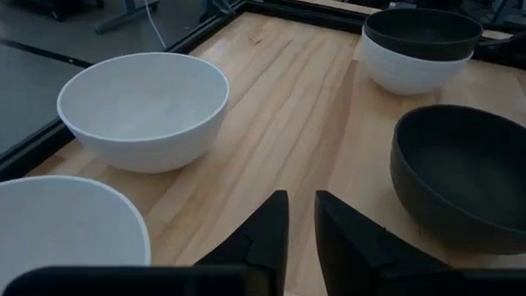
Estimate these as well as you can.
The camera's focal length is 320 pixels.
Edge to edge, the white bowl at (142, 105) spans 14 cm.
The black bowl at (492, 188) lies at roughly 31 cm from the camera.
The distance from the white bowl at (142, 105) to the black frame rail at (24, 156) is 12 cm.
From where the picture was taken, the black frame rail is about 30 cm away.
